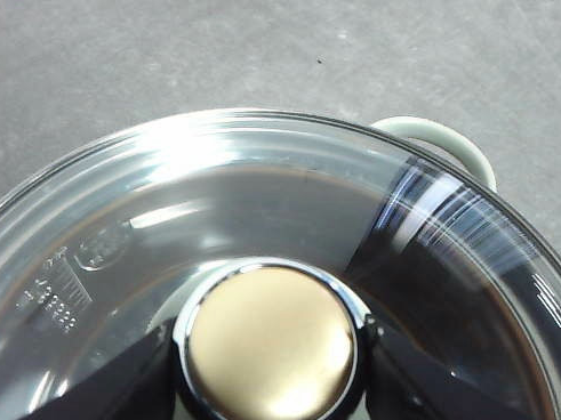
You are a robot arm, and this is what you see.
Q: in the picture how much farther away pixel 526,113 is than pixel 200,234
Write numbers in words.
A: twenty-one centimetres
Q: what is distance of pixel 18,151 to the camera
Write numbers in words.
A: thirty-seven centimetres
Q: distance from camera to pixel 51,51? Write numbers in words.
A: forty-two centimetres
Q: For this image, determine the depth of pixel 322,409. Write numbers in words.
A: eleven centimetres
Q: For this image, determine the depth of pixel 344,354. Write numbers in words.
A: eleven centimetres
